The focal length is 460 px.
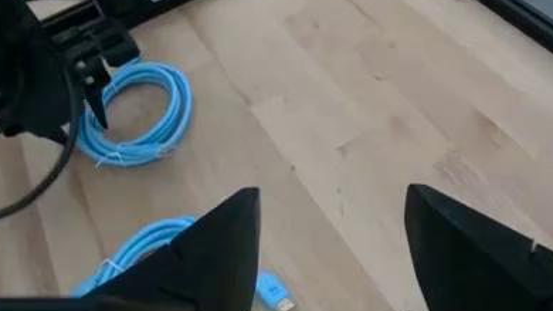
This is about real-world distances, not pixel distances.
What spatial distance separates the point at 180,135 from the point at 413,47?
27.3 cm

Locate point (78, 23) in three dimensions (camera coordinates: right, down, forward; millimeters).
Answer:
(-263, -176, 601)

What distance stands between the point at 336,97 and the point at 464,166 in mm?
146

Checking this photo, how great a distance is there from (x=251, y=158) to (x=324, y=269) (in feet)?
0.43

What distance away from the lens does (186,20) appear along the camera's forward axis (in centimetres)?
58.7

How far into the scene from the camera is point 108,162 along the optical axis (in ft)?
1.55

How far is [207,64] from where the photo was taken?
1.765 ft

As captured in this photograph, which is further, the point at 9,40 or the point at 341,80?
the point at 341,80

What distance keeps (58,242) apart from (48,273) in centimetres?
2.9

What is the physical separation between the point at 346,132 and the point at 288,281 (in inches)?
6.18

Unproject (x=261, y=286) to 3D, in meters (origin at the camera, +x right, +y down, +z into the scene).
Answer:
(-0.012, 0.104, 0.375)

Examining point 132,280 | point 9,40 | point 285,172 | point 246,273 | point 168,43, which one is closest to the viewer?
point 132,280

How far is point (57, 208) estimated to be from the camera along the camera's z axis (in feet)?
1.51

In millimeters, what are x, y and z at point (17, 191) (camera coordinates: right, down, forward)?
(-268, 36, 480)

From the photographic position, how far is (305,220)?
0.41 m

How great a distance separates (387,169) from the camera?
42.7 cm

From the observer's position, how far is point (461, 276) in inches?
3.10

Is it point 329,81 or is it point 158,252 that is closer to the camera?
point 158,252

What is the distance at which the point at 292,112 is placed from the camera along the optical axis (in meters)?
0.48

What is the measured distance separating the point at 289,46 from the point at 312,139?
0.452 feet

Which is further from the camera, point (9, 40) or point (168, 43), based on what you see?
point (168, 43)

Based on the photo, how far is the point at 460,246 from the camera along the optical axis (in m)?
0.08

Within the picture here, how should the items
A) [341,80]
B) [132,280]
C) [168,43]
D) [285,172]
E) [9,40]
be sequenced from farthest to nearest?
[168,43]
[341,80]
[285,172]
[9,40]
[132,280]
